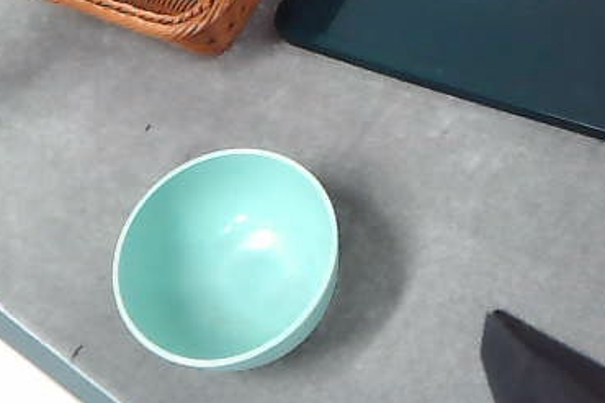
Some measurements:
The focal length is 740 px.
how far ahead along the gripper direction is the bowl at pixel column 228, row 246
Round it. 27 cm.
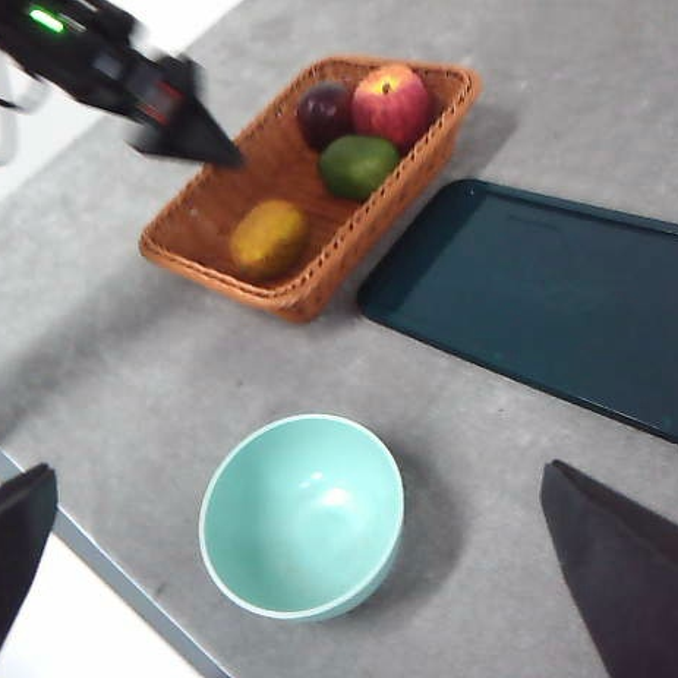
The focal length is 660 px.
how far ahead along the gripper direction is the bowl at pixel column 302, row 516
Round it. 24 cm.
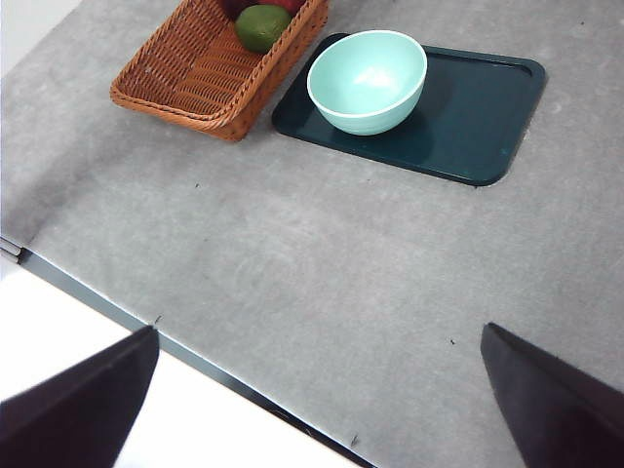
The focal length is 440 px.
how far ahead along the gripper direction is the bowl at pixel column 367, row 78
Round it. 41 cm.
